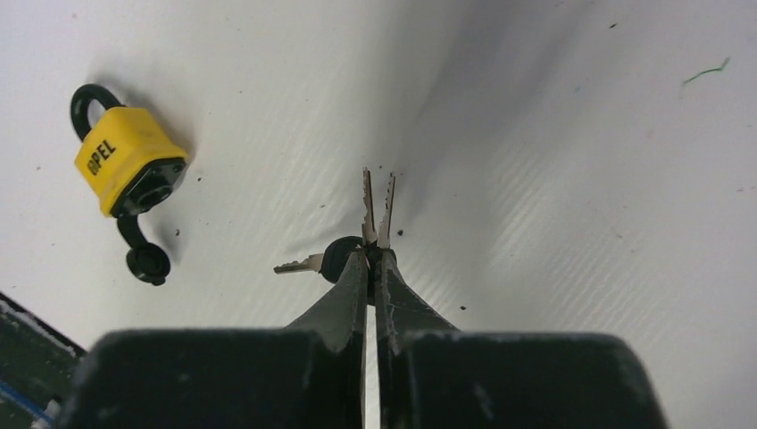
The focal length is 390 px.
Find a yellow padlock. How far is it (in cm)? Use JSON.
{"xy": [129, 163], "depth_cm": 17.7}
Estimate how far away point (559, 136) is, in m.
0.167
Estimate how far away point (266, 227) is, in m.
0.204
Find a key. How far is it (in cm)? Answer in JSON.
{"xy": [327, 263], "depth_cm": 19.8}
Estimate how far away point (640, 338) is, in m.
0.179
